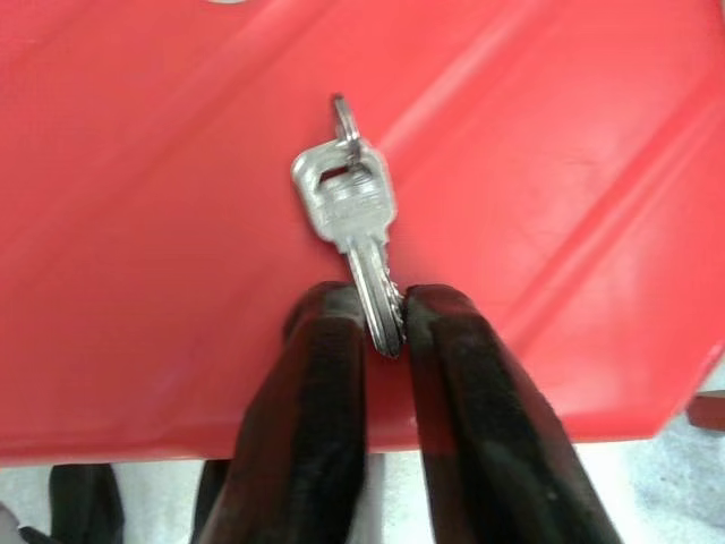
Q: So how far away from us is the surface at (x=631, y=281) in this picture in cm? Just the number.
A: 10.9
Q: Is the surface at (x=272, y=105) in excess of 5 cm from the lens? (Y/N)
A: Y
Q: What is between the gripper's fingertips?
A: A silver key.
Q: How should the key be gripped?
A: Gently but firmly, by its flat sides.
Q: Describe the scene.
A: A silver key with a small metal ring lies over a glossy red surface with ridges. Two dark gripper fingers reach in from the bottom of the picture, on either side of the key's blade. A pale floor shows beyond the edge of the red surface.
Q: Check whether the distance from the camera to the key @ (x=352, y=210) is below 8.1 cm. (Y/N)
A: N
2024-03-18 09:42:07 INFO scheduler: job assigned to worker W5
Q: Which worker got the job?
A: W5
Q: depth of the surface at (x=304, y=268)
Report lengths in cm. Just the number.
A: 10.5
